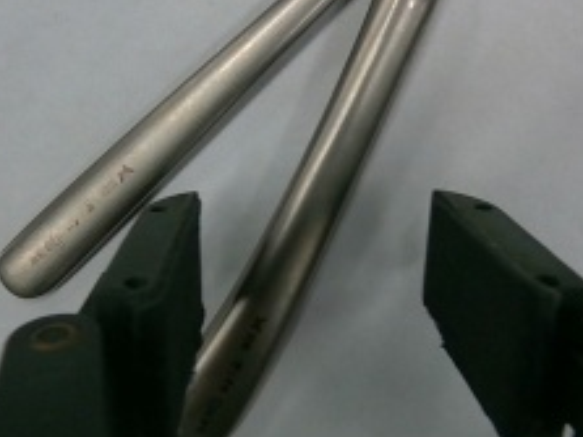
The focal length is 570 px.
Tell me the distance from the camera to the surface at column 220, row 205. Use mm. 116
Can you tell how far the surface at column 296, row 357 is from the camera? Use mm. 122
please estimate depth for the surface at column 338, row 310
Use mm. 120
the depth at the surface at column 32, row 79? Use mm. 111
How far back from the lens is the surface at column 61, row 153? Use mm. 114
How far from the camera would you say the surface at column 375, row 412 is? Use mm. 124
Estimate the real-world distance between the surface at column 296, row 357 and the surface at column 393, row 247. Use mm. 31
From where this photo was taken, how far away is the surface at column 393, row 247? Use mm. 118
